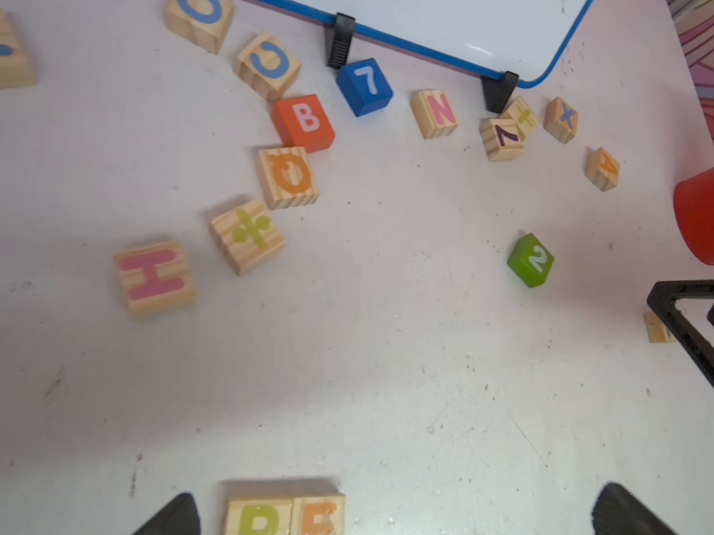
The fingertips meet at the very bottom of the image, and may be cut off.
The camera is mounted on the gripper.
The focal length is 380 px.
**Should the gripper go up or down in the onboard camera view so it's aimed squarely at the block @ (155, 272)?**
up

**Should the gripper go up or down in the onboard camera view so it's aimed squarely at the blue cube @ (363, 84)?**
up

**Compared with the jaws, is the blue cube @ (363, 84) on the left or the right?**
left

**Tell me the sideways distance I'd have to cover to line up with the block @ (155, 272). Report lengths in millimeters.**
108 left

